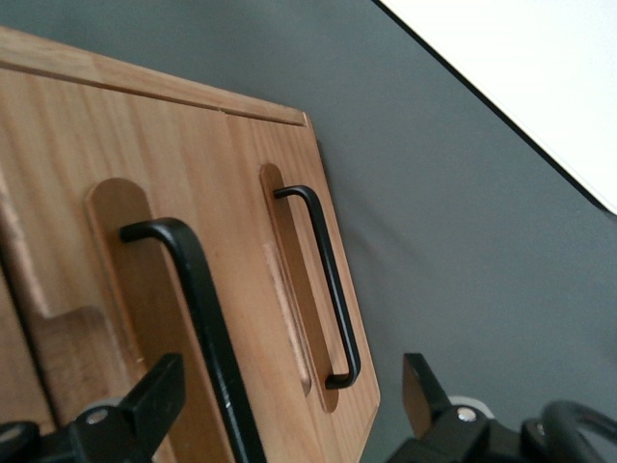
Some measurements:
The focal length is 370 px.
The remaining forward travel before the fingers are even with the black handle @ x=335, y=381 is 142 mm.
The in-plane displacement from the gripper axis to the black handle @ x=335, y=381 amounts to 27 mm right and 90 mm down.
